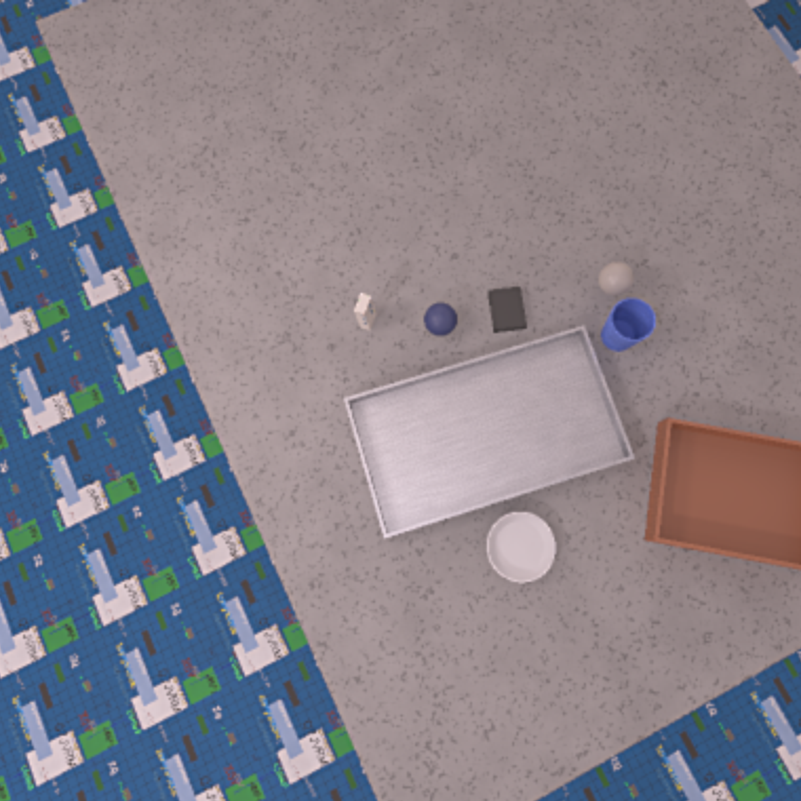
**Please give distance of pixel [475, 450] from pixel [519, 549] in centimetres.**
12

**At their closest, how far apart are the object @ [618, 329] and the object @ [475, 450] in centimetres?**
2

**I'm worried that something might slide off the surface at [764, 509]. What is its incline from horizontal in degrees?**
0

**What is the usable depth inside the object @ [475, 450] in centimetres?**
2

